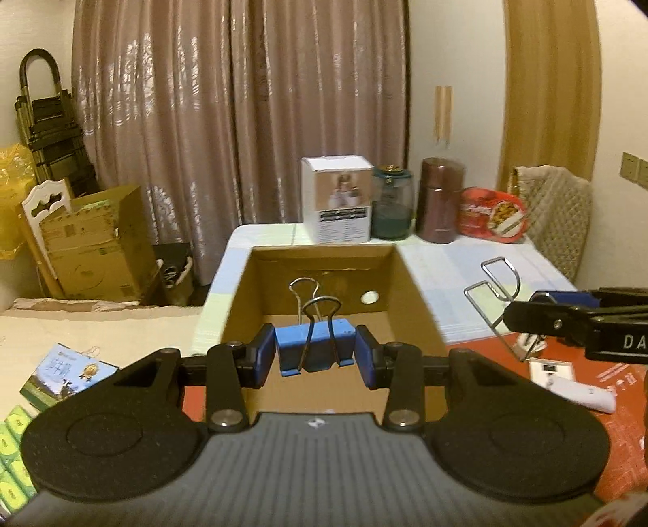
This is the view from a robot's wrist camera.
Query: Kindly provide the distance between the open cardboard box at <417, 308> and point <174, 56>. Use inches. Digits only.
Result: 63.6
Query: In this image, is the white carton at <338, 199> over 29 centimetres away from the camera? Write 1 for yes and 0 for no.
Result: 1
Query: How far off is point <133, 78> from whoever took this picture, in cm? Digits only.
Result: 118.6
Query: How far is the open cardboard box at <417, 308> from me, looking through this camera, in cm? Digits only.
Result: 34.4
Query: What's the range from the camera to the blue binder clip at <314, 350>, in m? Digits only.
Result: 0.146
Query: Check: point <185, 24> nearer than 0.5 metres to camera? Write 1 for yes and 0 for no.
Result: 0
